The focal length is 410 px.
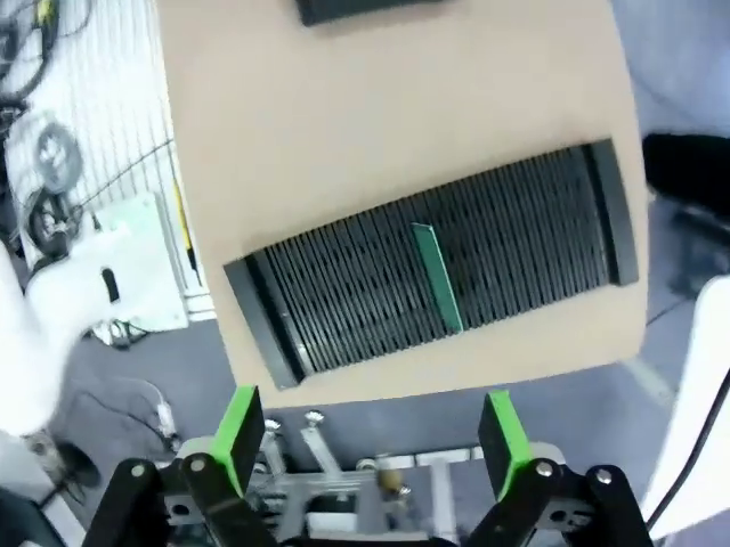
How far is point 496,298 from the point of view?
47.7cm

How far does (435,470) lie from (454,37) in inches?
61.82

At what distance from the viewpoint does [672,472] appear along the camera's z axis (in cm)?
56.4

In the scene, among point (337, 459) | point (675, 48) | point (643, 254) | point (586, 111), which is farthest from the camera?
point (337, 459)

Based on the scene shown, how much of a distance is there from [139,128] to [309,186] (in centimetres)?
37.8

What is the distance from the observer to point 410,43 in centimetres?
42.3

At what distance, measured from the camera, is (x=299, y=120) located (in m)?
0.459

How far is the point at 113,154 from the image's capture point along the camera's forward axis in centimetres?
61.6

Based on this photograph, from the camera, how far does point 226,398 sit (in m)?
1.610

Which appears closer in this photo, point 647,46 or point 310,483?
point 647,46

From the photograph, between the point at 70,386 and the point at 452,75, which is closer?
the point at 452,75

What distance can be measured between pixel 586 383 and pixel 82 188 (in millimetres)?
1784

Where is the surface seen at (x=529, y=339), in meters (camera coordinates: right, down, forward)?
(0.219, 0.074, 0.510)

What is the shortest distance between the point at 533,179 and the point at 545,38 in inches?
7.31

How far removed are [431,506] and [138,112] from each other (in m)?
1.892

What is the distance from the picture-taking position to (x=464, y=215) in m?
0.454

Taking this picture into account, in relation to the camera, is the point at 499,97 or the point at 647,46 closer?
the point at 499,97

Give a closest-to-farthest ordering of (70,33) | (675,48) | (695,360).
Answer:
(695,360)
(70,33)
(675,48)

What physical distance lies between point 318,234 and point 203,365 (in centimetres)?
132.4

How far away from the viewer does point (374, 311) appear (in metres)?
0.495

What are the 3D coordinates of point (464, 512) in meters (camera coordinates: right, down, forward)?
(0.476, 1.099, 1.708)

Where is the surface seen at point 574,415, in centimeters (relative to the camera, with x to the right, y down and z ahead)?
(89.0, 56.2, 152.1)

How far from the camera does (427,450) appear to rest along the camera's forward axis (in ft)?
5.354
